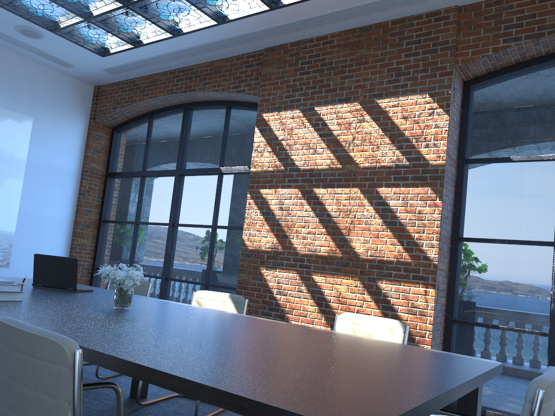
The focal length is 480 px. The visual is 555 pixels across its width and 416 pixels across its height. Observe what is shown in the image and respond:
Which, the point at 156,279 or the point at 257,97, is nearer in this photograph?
the point at 257,97

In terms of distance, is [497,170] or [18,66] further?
[18,66]

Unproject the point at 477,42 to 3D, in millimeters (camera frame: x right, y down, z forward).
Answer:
(1945, -1799, 4677)

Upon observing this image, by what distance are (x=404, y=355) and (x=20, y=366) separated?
69.8 inches

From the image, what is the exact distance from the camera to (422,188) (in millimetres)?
4757

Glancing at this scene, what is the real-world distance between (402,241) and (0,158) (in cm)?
596

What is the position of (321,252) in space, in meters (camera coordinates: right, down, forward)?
(0.49, 0.28, 5.31)

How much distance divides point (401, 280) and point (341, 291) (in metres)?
0.67

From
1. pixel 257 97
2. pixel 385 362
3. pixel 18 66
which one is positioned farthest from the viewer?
pixel 18 66

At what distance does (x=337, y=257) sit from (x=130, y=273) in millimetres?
2646

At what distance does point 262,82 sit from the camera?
6.15 meters

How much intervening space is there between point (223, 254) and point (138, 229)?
1.92 m

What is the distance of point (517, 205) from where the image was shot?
4686mm

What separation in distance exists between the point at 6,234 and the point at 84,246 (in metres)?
1.25

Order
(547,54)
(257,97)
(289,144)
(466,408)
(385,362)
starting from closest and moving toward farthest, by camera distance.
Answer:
1. (385,362)
2. (466,408)
3. (547,54)
4. (289,144)
5. (257,97)

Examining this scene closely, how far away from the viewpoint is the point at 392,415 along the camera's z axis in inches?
52.1

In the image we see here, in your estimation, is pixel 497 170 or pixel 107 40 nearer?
pixel 497 170

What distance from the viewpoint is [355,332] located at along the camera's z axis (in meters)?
3.41

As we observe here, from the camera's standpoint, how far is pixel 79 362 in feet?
4.27

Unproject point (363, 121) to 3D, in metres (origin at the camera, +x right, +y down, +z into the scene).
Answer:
(0.94, -1.15, 5.23)

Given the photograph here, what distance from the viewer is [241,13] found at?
5.45 m

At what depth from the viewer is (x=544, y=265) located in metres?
4.49

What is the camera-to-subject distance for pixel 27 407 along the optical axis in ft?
4.62
